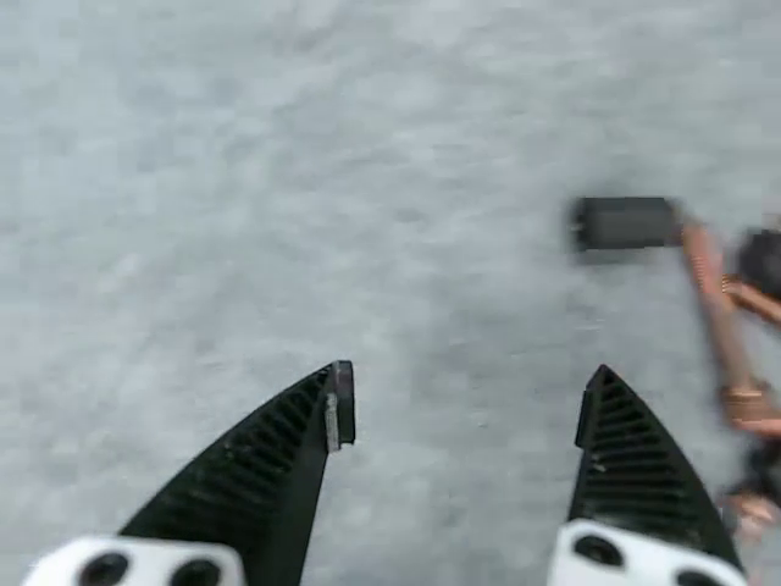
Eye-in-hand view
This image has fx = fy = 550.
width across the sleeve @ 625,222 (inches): 0.7
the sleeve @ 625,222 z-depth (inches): 7.3
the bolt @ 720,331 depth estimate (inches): 8.2
